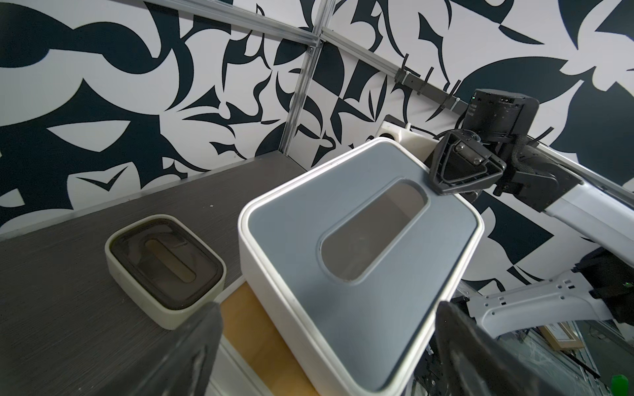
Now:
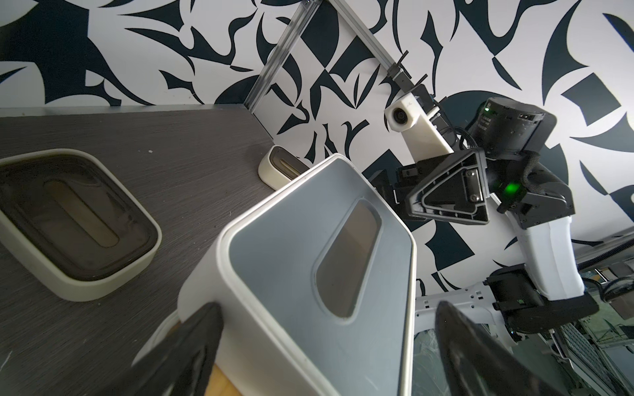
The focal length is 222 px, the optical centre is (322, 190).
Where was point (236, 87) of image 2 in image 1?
[270, 137]
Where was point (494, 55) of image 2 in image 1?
[500, 23]
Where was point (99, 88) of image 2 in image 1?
[172, 168]
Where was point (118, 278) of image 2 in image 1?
[199, 306]
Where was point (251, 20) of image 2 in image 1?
[269, 81]
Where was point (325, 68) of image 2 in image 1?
[339, 97]
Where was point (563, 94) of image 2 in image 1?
[598, 30]
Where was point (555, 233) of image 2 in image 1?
moved
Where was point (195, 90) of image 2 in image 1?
[238, 150]
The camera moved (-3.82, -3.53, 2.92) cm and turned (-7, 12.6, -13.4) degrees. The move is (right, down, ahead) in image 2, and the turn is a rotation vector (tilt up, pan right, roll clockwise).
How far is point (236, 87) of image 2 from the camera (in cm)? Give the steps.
Same point in image 1: (270, 137)
Lens distortion: small
Without the rotation = (270, 137) rotated by (7, -12.6, 13.4) degrees = (231, 84)
Shift in x = 231 - 236 = -5 px, too small to triangulate
Depth by eye ≈ 78.5 cm
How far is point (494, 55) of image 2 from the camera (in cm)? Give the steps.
Same point in image 1: (500, 23)
Lens distortion: small, but non-square pixels can throw off triangulation
Depth by eye ≈ 56.7 cm
